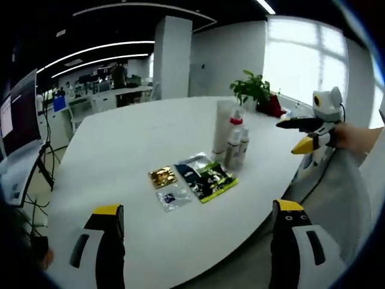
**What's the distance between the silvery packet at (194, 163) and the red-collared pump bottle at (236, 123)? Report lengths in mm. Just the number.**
169

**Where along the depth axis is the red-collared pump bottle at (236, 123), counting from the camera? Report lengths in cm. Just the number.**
35.2

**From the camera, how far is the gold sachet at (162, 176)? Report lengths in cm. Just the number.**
32.6

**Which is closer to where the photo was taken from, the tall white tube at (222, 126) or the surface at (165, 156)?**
tall white tube at (222, 126)

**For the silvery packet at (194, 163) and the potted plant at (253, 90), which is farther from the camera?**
potted plant

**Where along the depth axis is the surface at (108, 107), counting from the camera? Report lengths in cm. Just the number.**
183.1

